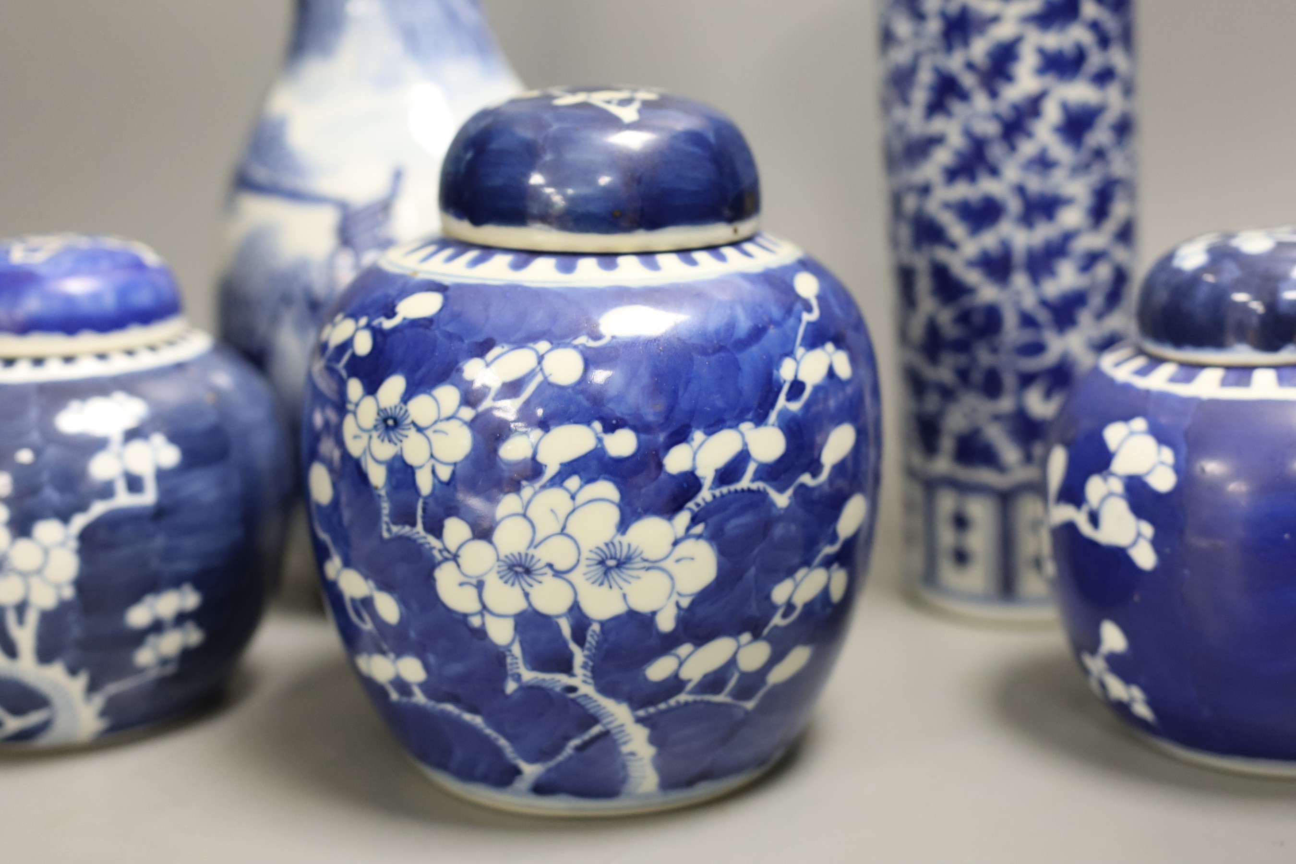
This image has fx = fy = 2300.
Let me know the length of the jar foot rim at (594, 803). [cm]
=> 10.5 centimetres.
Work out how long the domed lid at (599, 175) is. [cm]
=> 9.0 centimetres.
